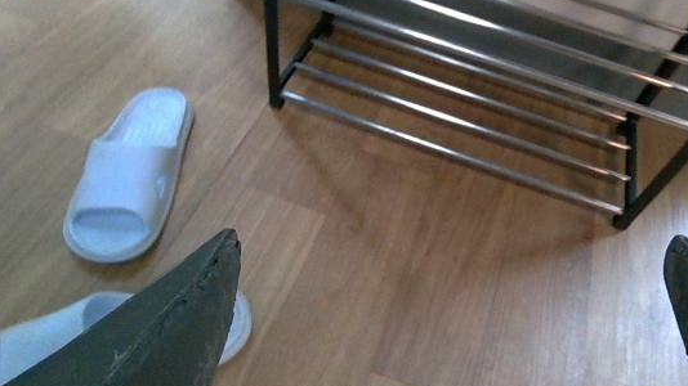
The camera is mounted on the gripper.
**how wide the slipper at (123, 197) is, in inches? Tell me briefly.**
The slipper at (123, 197) has a width of 4.1 inches.

